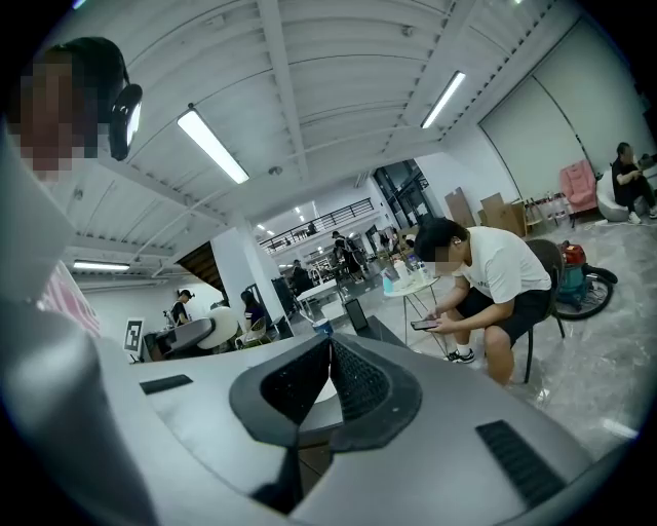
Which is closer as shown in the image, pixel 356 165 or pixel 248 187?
pixel 248 187

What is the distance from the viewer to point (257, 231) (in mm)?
4530

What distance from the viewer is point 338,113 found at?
5.581 feet

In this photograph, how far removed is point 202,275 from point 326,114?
15.704 ft

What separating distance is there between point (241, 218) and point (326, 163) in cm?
204.5

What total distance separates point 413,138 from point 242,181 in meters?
3.593

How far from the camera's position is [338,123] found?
1892 mm

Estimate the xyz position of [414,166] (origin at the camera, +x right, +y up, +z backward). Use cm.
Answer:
(301.7, 323.1, -472.2)

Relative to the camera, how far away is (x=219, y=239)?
2.984 meters

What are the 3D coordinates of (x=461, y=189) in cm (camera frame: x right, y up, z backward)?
(341.7, 175.2, -313.6)

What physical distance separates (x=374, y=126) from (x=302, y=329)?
12.981ft

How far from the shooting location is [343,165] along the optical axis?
9.636 feet

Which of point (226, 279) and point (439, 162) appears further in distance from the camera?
point (439, 162)

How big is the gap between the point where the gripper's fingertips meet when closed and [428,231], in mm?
735

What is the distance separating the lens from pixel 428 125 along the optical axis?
1.890m

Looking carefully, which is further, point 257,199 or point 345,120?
point 257,199

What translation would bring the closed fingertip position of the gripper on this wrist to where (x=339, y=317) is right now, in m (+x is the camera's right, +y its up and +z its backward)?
(0.164, -1.022, -2.498)

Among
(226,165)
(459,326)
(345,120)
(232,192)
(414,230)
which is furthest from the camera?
(414,230)

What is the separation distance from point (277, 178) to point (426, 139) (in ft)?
11.947

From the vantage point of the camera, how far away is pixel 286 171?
2.553 meters

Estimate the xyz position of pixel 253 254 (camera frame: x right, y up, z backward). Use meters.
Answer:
(-1.482, 0.047, -2.790)

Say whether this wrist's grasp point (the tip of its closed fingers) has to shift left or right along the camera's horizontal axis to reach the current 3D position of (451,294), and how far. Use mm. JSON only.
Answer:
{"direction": "right", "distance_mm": 756}

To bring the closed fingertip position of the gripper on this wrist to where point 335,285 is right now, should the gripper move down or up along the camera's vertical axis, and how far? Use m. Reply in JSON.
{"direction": "down", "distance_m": 0.428}

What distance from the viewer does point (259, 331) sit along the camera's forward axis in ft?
7.578

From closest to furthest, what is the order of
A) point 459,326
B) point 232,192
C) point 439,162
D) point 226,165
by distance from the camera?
point 459,326
point 226,165
point 232,192
point 439,162

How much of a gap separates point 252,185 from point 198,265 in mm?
2841

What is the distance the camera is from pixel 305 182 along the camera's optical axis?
2959 millimetres
